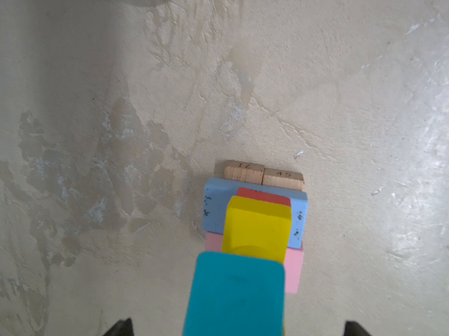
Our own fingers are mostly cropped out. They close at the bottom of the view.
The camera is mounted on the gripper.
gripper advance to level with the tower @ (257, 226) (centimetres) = 3.0
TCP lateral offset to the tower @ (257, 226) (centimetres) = right 1.0
